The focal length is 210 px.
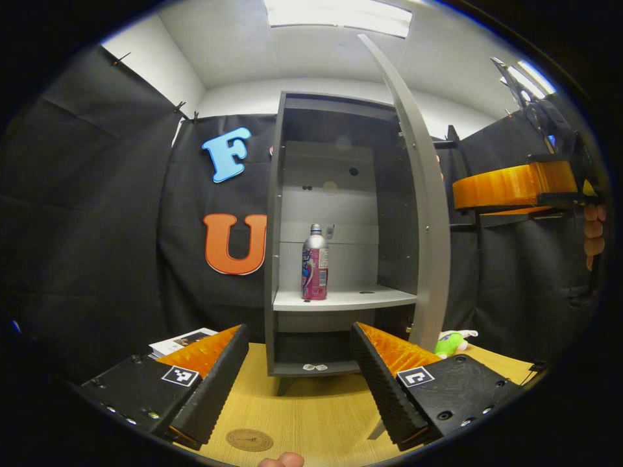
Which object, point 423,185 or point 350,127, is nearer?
point 423,185

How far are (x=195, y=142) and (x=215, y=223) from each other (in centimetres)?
56.7

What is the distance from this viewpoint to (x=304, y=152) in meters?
0.73

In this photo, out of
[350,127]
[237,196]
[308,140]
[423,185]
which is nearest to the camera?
[423,185]

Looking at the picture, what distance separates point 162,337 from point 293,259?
2.513ft

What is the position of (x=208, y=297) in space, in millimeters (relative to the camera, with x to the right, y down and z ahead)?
(-451, 320, 794)

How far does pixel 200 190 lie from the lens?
891 mm

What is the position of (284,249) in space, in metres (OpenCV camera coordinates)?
(-0.090, 0.061, 0.691)

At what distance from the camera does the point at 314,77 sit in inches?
57.06

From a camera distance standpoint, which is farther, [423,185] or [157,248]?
[157,248]

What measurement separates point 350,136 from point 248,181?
535 millimetres

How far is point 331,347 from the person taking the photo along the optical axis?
52.0cm

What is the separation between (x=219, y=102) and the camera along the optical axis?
1403 mm

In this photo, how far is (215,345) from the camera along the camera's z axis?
107mm

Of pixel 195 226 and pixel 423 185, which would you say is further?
pixel 195 226

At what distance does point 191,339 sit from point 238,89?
2190 millimetres

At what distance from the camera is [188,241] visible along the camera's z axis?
2.672ft

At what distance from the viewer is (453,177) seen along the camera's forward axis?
3.146ft

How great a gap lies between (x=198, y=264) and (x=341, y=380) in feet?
2.50

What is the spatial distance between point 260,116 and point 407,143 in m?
0.94

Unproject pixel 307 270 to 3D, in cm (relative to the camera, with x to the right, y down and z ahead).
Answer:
(-0.9, 9.8, 47.0)

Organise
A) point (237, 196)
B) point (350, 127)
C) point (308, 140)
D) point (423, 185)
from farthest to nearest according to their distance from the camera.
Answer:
1. point (237, 196)
2. point (308, 140)
3. point (350, 127)
4. point (423, 185)

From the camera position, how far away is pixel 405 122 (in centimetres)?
44.9
